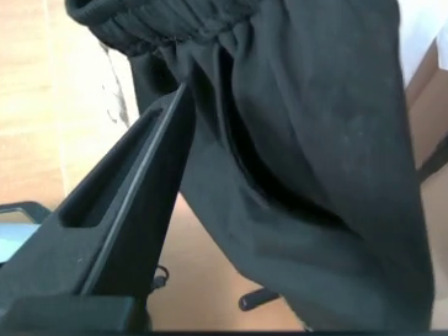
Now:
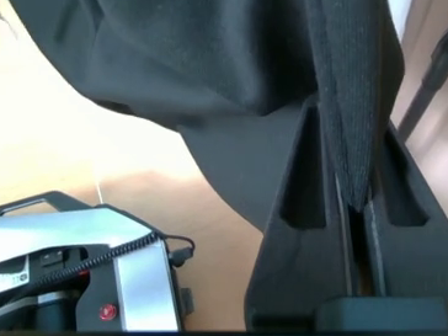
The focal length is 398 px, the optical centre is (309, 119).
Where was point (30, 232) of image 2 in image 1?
[3, 241]
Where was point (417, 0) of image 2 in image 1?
[412, 83]
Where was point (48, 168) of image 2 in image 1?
[17, 173]
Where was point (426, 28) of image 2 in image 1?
[415, 107]
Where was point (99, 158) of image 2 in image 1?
[72, 171]
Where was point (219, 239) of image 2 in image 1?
[184, 270]
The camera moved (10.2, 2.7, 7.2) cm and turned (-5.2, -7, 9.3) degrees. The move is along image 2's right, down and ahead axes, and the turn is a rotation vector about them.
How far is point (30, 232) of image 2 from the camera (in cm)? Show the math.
In image 1: (3, 241)
Lens distortion: too large to triangulate
Depth ~ 81.7 cm
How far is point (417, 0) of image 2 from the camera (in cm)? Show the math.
In image 1: (412, 83)
Lens distortion: small
Without the rotation = (412, 83) rotated by (5.2, 7, -9.3) degrees = (457, 23)
Parallax in x = 457 - 417 = 40 px
Pixels from centre = 457 - 309 = 148 px
Depth = (focal length * move right - pixels from centre * move ahead) / parallax = (398 * 10.2 - 148 * 7.2) / 40 = (4059.6 - 1065.6) / 40 = 2994 / 40 = 74.8 cm
